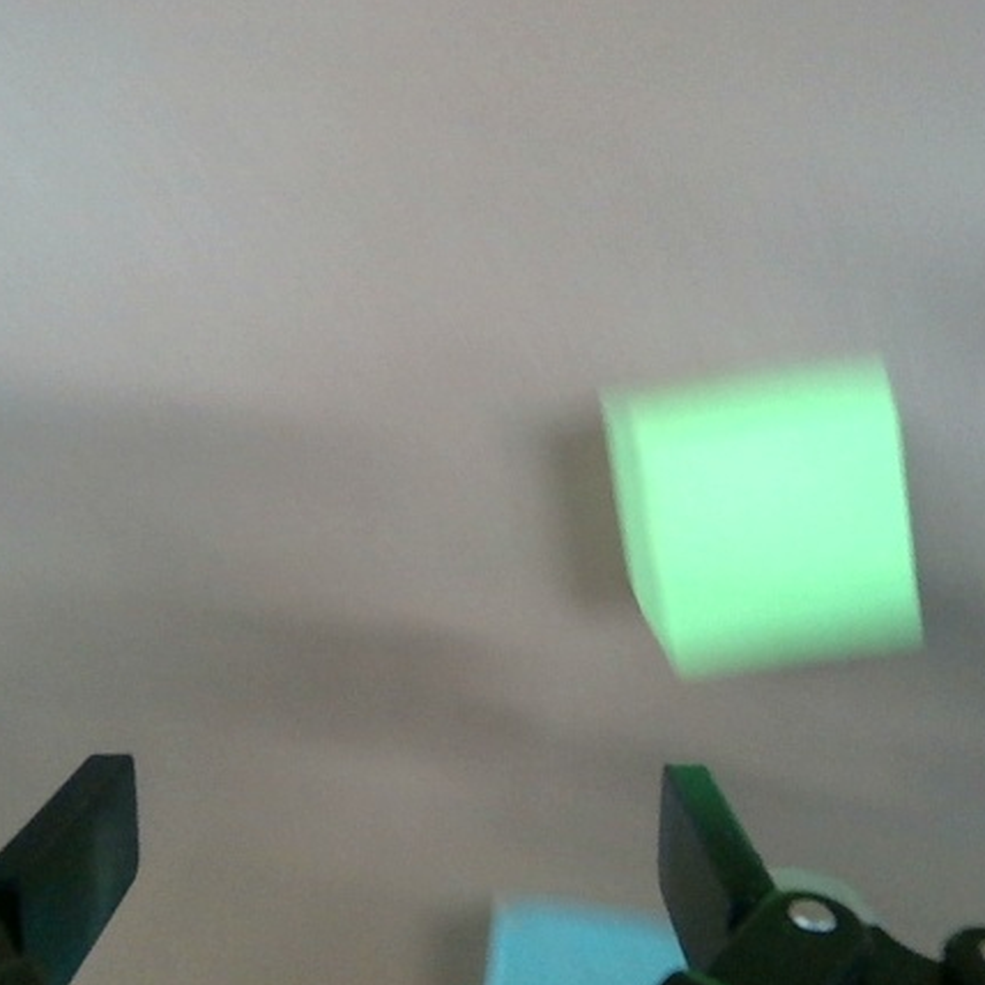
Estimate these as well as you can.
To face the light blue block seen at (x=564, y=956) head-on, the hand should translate 45 mm to the right and 105 mm down.
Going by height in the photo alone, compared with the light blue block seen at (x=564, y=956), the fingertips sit higher.
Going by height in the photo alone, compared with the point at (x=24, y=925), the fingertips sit higher.
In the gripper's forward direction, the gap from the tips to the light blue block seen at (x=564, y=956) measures 113 mm.
